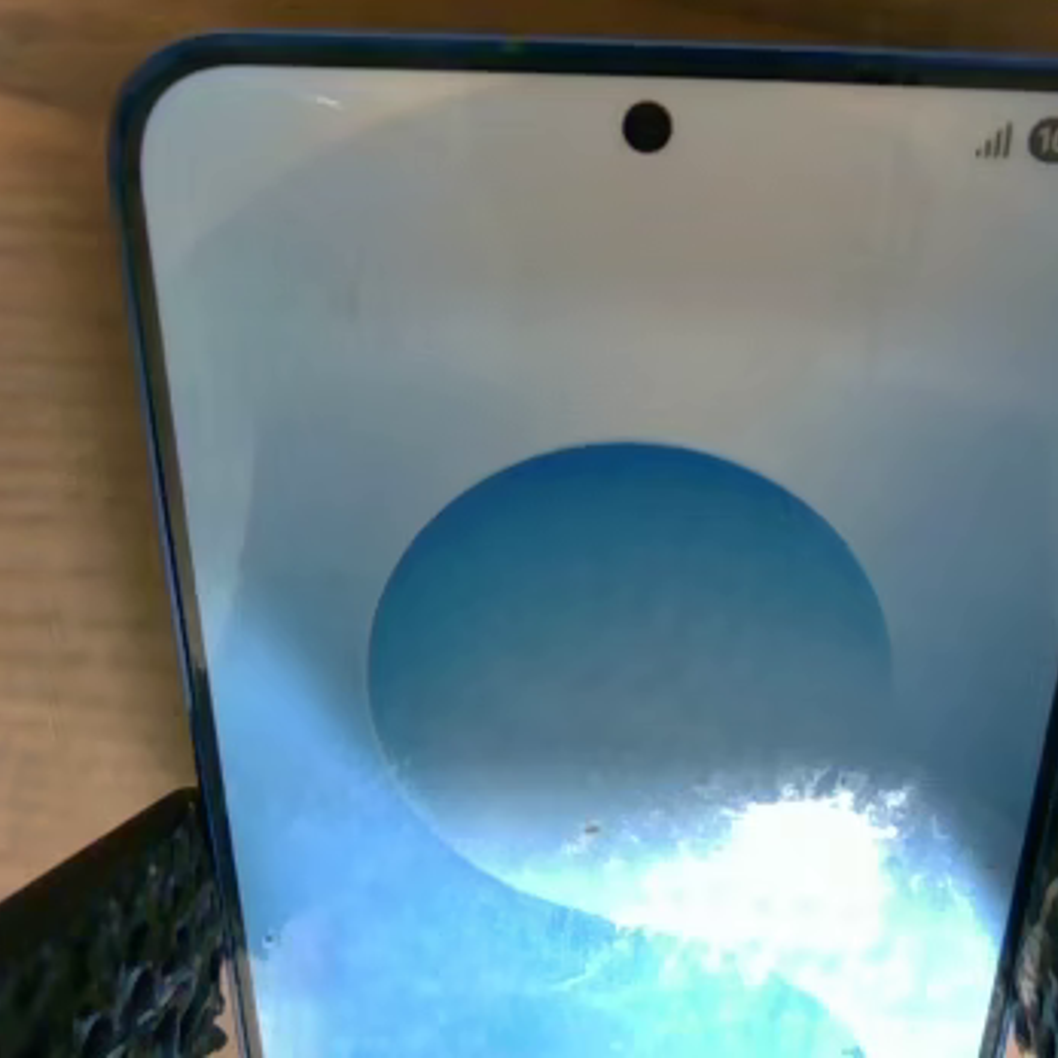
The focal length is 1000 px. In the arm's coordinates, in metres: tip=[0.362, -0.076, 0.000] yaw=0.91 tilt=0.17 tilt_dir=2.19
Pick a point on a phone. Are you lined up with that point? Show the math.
Phone: pixel (644, 327)
Where the gripper would land: (632, 861)
Gap right in the image ≈ 0.001 m
Gap up in the image ≈ 0.050 m
Image right, in the arm's axes = (cos(yaw), sin(yaw)) = (cos(0.91), sin(0.91)) = (0.614, 0.790)
Image up, in the arm's axes = (-sin(yaw), cos(yaw)) = (-0.790, 0.614)
Move = gap right · image right + gap up · image up = 0.001 · (0.614, 0.790) + 0.050 · (-0.790, 0.614) = (-0.039, 0.031) m
Goal = tip + move = (0.362, -0.076) + (-0.039, 0.031) = (0.323, -0.045) m
Distance to move = √((-0.039)² + 0.031²) = 0.050 m
Lined up (within 0.02 m)? 0.050 ≥ 0.02, so no
